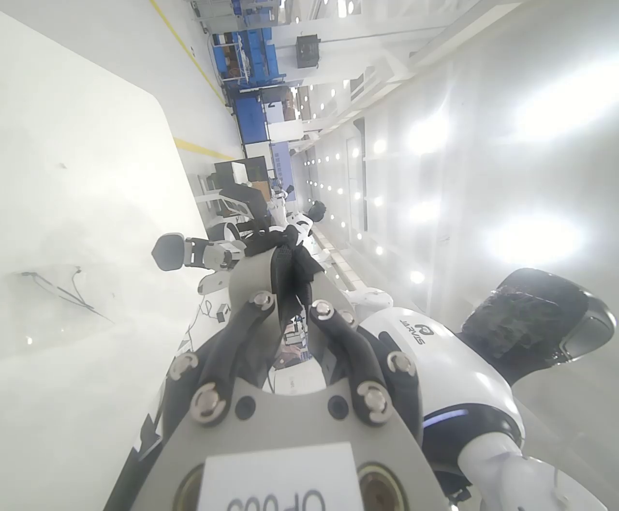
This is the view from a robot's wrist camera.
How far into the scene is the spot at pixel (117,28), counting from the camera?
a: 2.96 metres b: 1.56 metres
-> b
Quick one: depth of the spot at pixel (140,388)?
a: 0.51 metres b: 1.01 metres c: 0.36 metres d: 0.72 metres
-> c
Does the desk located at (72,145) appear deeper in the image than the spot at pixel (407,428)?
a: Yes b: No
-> a
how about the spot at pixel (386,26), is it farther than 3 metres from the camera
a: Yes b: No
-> a
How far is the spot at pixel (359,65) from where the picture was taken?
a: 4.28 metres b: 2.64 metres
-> a
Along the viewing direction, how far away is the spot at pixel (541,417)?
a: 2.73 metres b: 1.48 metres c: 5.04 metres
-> a
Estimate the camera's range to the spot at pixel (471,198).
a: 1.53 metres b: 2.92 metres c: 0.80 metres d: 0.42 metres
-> b
